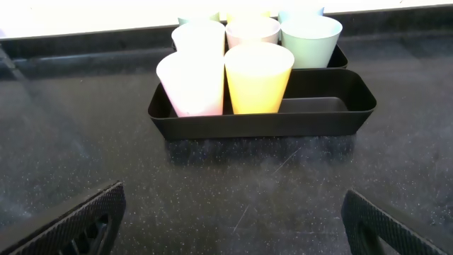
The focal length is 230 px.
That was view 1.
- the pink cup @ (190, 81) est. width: 67 millimetres.
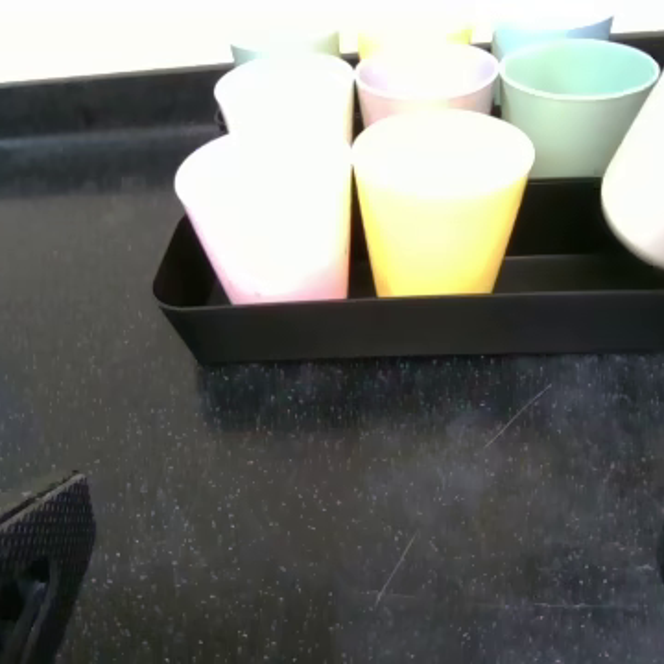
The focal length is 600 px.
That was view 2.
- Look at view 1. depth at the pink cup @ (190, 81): 236 millimetres.
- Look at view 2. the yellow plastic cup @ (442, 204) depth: 234 millimetres.
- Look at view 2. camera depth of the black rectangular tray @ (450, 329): 267 millimetres.
